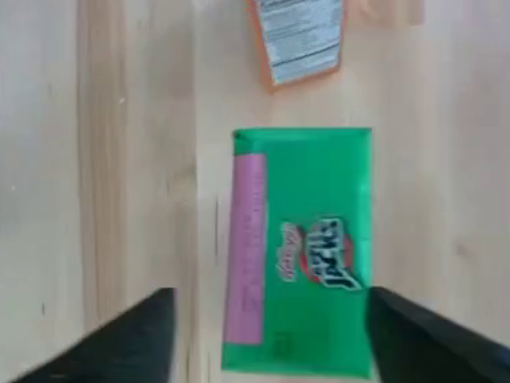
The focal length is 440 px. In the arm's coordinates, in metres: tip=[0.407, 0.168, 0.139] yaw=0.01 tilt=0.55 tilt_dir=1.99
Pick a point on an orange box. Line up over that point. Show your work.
Orange box: at (298, 36)
Where the gripper would land: (289, 310)
Gap right in the image ≈ -0.002 m
Gap up in the image ≈ 0.122 m
Image right, in the arm's axes = (cos(yaw), sin(yaw)) = (cos(0.01), sin(0.01)) = (1.000, 0.010)
Image up, in the arm's axes = (-sin(yaw), cos(yaw)) = (-0.010, 1.000)
Move = gap right * image right + gap up * image up = -0.002 * (1.000, 0.010) + 0.122 * (-0.010, 1.000) = (-0.003, 0.122) m
Target = tip + move = (0.407, 0.168) + (-0.003, 0.122) = (0.404, 0.290) m
Distance to move = sqrt((-0.003)^2 + 0.122^2) = 0.122 m
Lined up already (within 0.02 m)? 0.122 >= 0.02, so no
